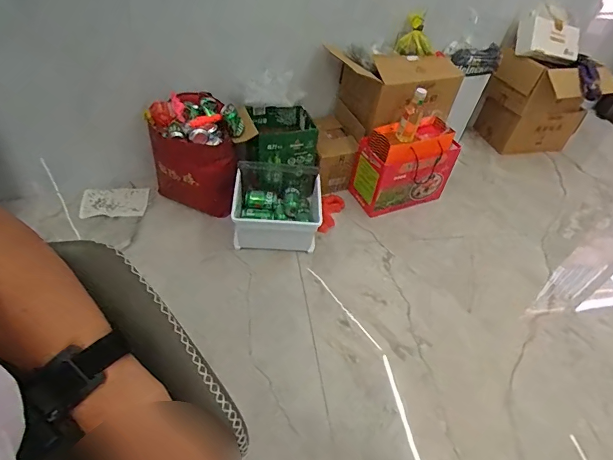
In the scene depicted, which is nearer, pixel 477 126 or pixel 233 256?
pixel 233 256

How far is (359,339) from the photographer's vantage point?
1280mm

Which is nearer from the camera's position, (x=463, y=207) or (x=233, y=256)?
(x=233, y=256)

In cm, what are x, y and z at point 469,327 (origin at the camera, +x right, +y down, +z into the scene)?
(56.4, 33.6, 136.9)

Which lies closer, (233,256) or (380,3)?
(233,256)

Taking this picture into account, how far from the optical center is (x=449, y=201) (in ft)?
5.836

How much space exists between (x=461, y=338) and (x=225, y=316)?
79.1cm

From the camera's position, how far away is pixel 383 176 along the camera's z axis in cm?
154.2

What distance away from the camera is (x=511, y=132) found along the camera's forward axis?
2.067 m

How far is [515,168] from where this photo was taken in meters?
2.066

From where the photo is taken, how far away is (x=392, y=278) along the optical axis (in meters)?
1.461

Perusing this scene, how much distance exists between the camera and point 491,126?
85.22 inches

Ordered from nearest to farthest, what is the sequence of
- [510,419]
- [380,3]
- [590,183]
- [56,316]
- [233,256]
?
[56,316]
[510,419]
[233,256]
[380,3]
[590,183]

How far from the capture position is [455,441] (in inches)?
42.33

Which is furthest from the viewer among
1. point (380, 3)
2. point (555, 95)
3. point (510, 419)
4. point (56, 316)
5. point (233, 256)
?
point (555, 95)

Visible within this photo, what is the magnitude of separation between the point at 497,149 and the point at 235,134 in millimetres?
1523

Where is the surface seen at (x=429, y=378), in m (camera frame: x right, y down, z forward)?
(0.378, 0.458, 1.219)

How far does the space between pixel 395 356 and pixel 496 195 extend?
104.6cm

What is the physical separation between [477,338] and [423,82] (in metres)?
0.981

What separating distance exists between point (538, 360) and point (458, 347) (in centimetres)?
25.0

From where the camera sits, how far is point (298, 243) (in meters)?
1.482

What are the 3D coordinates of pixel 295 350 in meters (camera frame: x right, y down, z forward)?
(-0.035, 0.379, 1.245)

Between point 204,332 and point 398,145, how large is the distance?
95.2 cm
